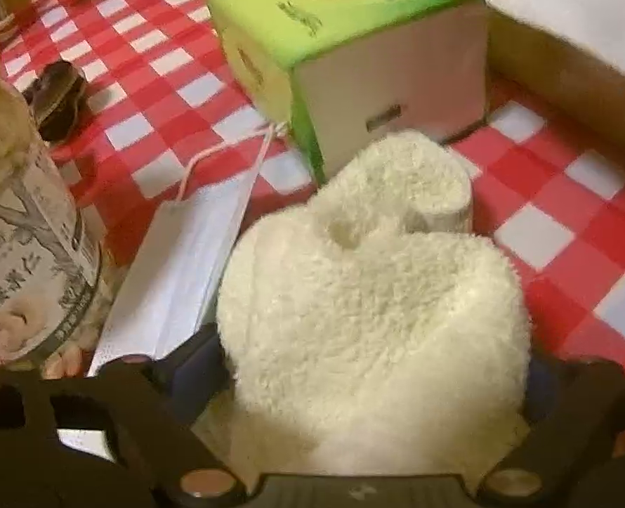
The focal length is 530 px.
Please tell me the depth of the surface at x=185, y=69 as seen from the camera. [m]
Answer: 0.350 m.
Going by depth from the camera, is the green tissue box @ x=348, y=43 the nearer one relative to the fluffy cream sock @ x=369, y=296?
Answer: No.
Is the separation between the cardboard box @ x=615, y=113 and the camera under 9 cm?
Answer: No.
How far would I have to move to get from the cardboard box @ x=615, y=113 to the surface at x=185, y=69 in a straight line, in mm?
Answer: 280 mm.
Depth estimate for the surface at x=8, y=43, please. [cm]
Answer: 46.1 cm.
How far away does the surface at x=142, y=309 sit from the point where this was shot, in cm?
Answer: 22.9 cm.
